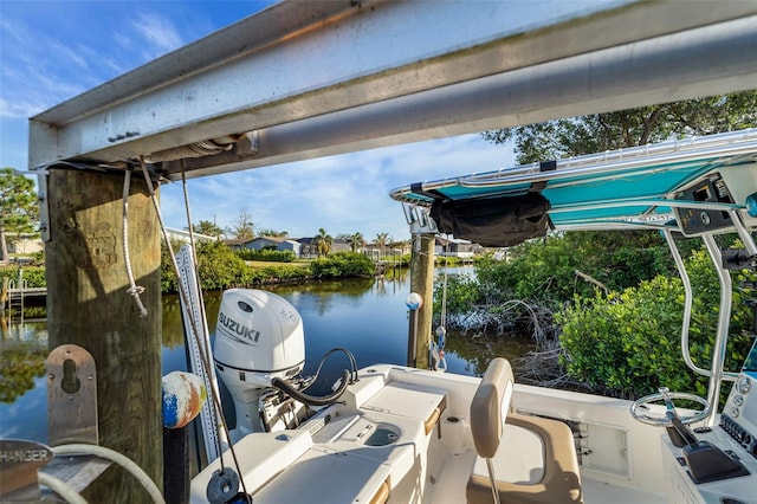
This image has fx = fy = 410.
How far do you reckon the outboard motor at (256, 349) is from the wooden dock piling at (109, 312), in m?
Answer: approximately 1.34 m
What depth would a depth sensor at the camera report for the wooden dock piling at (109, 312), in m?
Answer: approximately 1.24 m
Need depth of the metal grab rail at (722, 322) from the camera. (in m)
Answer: approximately 2.14 m
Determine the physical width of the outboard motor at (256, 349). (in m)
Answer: approximately 0.57 m
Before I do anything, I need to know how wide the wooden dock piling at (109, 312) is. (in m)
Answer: approximately 0.34 m
